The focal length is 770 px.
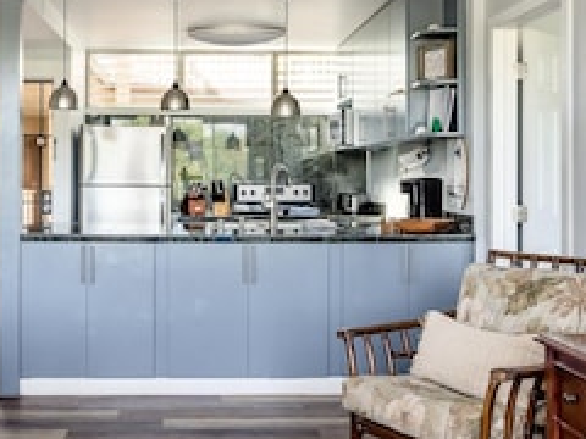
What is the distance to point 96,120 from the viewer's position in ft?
23.0

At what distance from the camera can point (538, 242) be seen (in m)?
4.44

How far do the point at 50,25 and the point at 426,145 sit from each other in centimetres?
275

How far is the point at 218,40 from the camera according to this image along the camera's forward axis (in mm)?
5691

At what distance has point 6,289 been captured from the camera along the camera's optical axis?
4.33 meters

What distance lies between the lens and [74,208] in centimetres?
645

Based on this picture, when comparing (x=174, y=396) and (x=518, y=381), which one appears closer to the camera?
(x=518, y=381)

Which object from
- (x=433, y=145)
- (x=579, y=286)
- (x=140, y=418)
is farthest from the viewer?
(x=433, y=145)

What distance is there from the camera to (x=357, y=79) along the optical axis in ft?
20.5

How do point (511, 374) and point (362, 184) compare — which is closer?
point (511, 374)

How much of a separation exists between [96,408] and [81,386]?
0.31 metres

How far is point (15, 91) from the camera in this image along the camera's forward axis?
4.28 meters

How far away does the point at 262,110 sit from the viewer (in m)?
7.11

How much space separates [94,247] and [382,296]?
170cm

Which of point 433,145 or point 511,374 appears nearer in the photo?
point 511,374

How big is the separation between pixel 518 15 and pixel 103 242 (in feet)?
8.42

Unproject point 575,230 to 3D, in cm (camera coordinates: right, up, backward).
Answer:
(124, -4, -366)

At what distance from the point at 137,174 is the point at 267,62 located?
6.12 ft

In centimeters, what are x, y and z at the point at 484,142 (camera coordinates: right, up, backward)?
(107, 45, -455)

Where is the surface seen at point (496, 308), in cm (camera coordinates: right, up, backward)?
(84, -37, -340)

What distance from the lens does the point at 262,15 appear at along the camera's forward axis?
230 inches

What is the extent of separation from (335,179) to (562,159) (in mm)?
3847

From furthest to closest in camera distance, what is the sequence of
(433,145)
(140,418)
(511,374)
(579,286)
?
(433,145) > (140,418) > (579,286) > (511,374)
